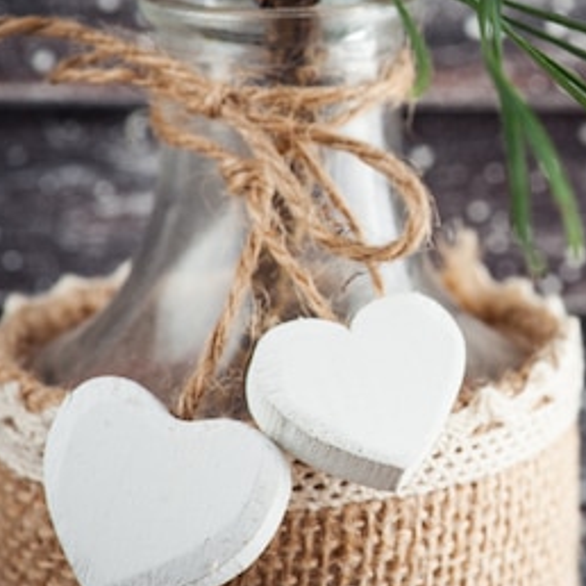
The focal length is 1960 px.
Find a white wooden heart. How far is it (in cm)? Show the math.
Location: (157, 498)
Edge pixels: (44, 455), (269, 541)
Apparent span = sqrt((269 - 44)^2 + (541 - 455)^2) = 241 px
True span ≈ 3.7 cm
Depth = focal length * true span / apparent span = 1960 * 3.7 / 241 = 30.1 cm
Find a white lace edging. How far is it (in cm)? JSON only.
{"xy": [453, 457], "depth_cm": 32.2}
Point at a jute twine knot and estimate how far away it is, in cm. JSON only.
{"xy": [250, 166], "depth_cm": 32.1}
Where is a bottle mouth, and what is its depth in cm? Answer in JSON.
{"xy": [239, 3], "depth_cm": 34.7}
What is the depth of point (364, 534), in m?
0.319
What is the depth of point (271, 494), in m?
0.294
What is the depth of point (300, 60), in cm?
33.2
